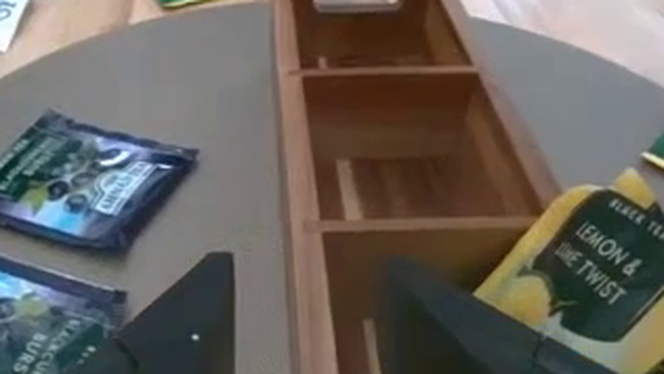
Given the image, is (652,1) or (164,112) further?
(652,1)

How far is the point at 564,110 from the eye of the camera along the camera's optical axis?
12.51 inches

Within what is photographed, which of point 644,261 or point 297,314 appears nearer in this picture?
point 644,261

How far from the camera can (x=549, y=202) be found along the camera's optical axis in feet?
0.655

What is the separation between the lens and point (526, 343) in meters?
0.078

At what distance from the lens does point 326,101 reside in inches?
9.87

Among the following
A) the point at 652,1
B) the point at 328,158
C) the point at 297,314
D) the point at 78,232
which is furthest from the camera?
the point at 652,1

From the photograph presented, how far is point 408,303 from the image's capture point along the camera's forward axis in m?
0.092

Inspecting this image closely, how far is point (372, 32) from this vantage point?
32.0cm

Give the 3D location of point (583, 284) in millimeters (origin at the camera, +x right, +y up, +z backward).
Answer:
(54, -21, -157)

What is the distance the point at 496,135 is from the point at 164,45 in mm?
188

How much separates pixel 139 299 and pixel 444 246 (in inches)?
4.02

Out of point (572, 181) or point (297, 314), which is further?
point (572, 181)

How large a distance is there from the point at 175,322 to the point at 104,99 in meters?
0.253

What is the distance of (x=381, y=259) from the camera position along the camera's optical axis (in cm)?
19.4

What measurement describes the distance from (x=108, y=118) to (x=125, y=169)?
4.4 cm

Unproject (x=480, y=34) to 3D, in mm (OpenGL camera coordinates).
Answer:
(76, 80, -364)

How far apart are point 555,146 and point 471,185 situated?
6.2cm

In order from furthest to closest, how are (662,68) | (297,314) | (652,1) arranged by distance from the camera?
(652,1)
(662,68)
(297,314)

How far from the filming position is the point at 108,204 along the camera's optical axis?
0.248 meters

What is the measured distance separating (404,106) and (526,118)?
0.260 feet

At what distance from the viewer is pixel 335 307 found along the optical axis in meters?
0.205

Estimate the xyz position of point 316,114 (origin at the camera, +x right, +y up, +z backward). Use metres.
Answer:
(-0.006, 0.027, -0.253)
